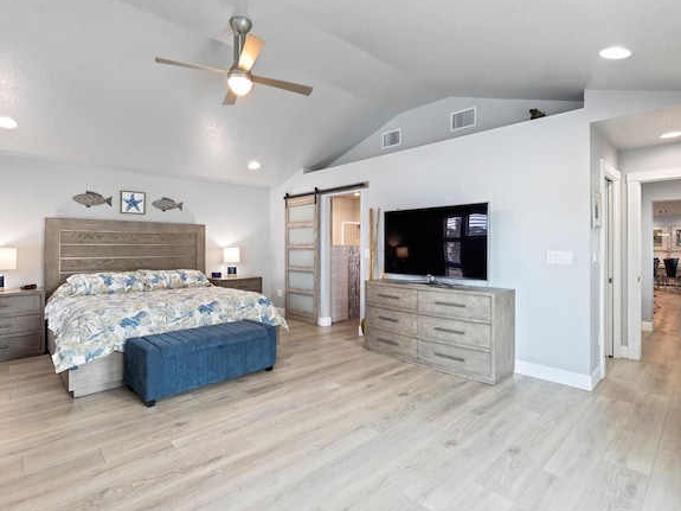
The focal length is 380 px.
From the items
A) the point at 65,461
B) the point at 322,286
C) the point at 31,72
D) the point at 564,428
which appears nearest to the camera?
the point at 65,461

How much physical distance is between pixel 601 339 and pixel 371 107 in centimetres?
382

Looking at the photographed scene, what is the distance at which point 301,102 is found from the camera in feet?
15.2

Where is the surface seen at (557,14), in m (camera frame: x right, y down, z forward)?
(1.26, -1.40, 2.21)

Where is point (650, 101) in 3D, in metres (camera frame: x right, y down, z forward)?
(2.57, -1.28, 3.18)

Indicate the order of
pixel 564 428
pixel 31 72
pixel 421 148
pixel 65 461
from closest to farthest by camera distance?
pixel 65 461, pixel 564 428, pixel 31 72, pixel 421 148

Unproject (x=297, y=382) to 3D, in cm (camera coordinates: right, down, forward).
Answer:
(-41, 120, 361)

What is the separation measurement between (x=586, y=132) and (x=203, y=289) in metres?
4.48

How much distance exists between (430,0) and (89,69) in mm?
3125

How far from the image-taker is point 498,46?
9.22ft

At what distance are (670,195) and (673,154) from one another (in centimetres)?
204

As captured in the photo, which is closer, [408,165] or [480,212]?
[480,212]

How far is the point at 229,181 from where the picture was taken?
20.9ft

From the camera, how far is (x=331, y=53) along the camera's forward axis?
11.3ft

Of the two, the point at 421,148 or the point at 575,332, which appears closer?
the point at 575,332

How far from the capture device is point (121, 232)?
5.34 metres

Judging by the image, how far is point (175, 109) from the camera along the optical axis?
13.9ft

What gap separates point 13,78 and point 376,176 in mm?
3949

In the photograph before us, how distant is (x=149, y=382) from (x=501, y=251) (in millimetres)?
3520

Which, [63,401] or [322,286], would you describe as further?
[322,286]

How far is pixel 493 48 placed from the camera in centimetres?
285

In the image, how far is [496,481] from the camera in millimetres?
2116

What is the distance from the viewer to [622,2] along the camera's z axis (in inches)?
78.3
